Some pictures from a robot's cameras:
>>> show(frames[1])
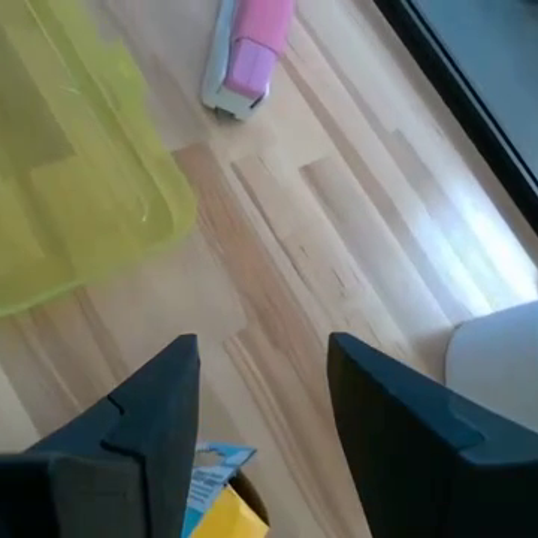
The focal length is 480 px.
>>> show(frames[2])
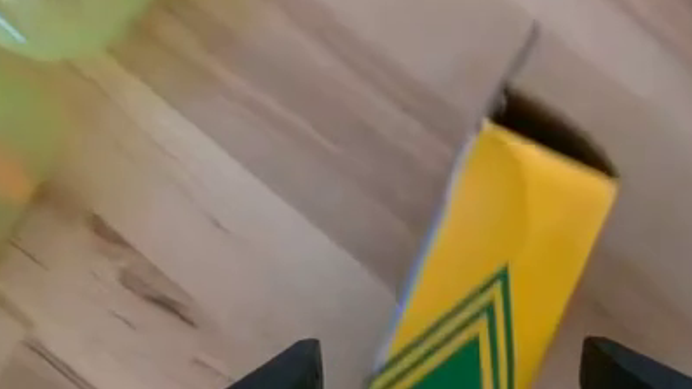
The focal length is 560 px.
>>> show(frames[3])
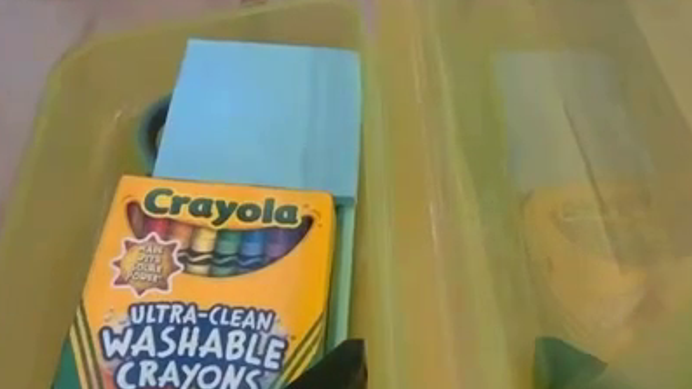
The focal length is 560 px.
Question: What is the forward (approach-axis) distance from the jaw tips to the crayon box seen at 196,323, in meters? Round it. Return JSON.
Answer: {"answer_m": 0.05}

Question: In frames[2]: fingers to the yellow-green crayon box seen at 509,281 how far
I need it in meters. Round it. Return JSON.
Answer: {"answer_m": 0.02}

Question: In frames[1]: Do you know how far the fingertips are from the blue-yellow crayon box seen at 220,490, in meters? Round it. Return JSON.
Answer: {"answer_m": 0.10}

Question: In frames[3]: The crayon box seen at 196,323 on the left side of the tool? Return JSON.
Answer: {"answer": true}

